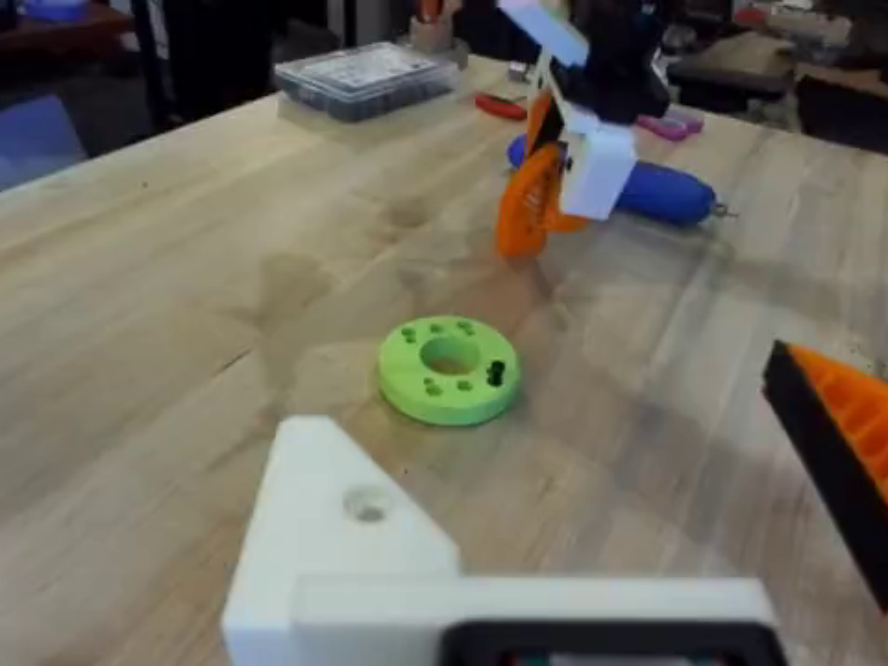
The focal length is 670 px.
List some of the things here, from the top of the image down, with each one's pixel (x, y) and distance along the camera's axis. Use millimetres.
1. clear plastic organizer box: [372, 80]; 778 mm
2. red pliers: [504, 108]; 821 mm
3. blue screwdriver: [652, 191]; 620 mm
4. green ring: [444, 370]; 432 mm

